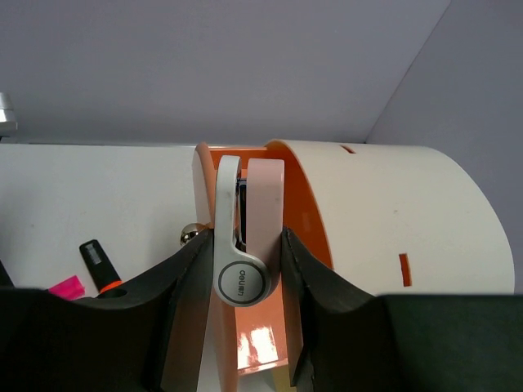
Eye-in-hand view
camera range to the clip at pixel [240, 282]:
13 cm
